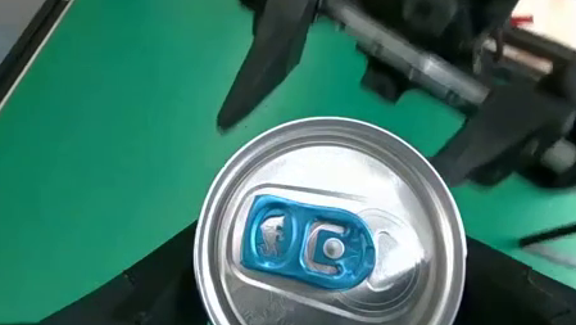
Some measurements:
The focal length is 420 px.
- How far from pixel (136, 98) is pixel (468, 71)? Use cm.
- Around 31.8 cm.
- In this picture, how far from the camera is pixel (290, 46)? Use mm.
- About 177 mm.
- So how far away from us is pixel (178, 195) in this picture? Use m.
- I'd say 0.377 m.
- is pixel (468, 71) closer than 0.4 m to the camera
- Yes
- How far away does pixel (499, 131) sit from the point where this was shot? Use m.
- Approximately 0.153 m.
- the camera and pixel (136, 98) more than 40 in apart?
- No
